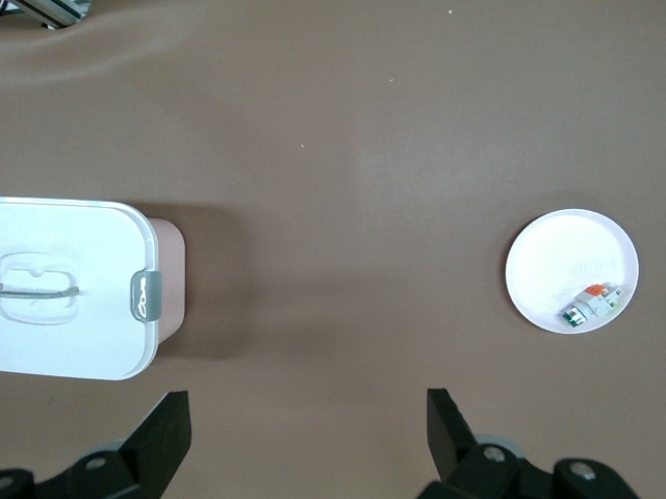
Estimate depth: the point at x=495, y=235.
About 24.1 in.

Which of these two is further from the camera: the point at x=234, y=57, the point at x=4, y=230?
Looks like the point at x=234, y=57.

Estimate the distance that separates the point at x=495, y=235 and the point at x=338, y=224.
Just about 9.5 in.

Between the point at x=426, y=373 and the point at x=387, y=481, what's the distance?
Somewhere around 7.7 in.

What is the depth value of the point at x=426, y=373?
About 25.2 in.

